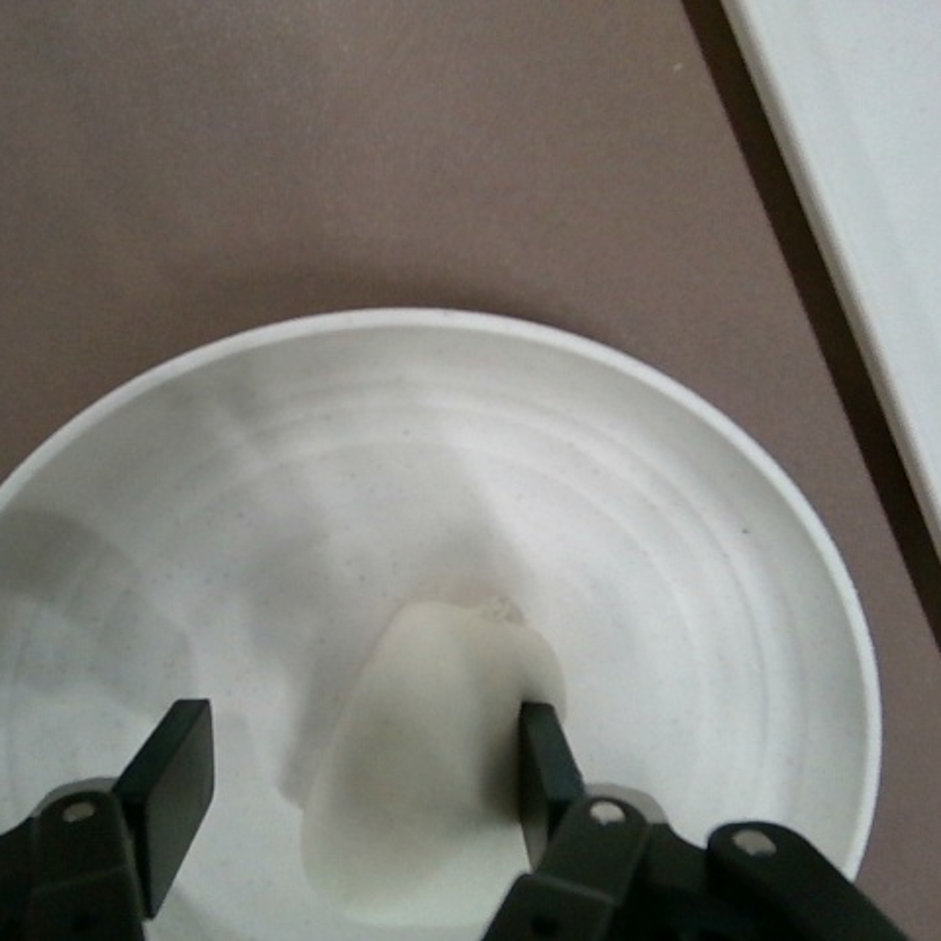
> in the cam frame, jaws up or down toward the plate at (220, 534)
Reply in plain English.
Going by the hand-eye camera, the hand must shift toward the plate at (220, 534) up.
> What lateral correction lines the TCP up with the plate at (220, 534)? [inches] No need to be exact. Reply in plain English.
I need to move sideways to line up with the plate at (220, 534), and the move is 1 inch to the left.
